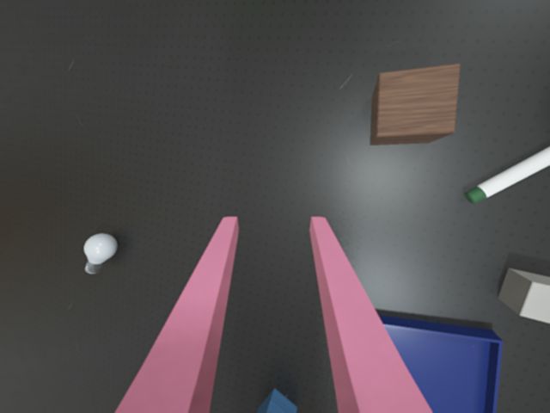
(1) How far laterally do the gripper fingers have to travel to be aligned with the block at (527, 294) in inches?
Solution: Right 7.1in.
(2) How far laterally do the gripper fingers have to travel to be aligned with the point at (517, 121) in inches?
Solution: Right 7.3in.
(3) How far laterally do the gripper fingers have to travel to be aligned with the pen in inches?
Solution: Right 6.9in.
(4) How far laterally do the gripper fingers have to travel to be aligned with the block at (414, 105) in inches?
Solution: Right 3.6in.
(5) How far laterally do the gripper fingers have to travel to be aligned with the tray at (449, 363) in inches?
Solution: Right 6.2in.
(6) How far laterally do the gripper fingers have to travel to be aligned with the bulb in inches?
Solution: Left 8.3in.
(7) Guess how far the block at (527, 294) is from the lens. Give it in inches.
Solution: 6.7in.
